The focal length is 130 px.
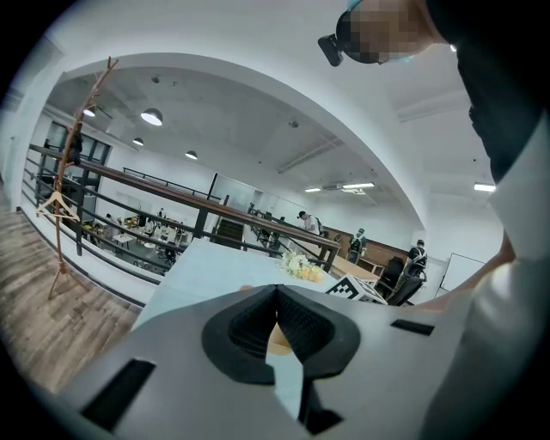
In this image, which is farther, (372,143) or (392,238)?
(392,238)

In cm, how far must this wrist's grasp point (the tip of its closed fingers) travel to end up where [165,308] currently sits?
33.3

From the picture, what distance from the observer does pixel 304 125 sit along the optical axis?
112.33 inches

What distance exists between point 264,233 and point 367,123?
3814 millimetres

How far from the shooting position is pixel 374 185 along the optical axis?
3.170 m

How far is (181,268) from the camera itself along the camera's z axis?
0.411 meters

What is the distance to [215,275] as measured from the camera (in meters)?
0.467

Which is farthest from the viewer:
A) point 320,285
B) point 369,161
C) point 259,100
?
point 259,100

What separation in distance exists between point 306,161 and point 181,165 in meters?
5.502

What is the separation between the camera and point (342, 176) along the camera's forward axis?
14.687 feet

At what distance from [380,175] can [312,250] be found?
4.890 ft

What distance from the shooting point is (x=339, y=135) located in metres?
1.182

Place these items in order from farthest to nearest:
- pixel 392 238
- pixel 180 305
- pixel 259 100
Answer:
pixel 392 238, pixel 259 100, pixel 180 305

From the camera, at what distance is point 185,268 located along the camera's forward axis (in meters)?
0.422

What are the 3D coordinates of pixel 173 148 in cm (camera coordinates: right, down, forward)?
(-450.2, -332.1, 454.3)

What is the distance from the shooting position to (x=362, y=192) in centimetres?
376.3

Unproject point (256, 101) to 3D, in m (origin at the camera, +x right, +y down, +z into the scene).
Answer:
(-0.398, -2.876, 2.446)

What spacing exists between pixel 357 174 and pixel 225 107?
15.176 feet

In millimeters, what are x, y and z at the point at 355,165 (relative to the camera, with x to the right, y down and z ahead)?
(2559, -1760, 3479)

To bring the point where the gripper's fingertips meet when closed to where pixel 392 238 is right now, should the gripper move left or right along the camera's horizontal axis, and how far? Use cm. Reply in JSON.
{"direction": "right", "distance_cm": 368.2}

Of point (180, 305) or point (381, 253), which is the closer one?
point (180, 305)

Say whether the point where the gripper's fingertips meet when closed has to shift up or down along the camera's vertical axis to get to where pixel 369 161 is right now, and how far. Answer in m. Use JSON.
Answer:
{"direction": "up", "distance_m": 0.824}

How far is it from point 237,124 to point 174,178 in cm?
398.6

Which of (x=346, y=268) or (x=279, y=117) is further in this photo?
(x=279, y=117)

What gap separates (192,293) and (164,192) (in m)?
0.771

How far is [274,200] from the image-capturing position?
19.674 feet

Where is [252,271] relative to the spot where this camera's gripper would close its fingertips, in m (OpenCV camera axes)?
(-0.112, 0.193, 0.512)
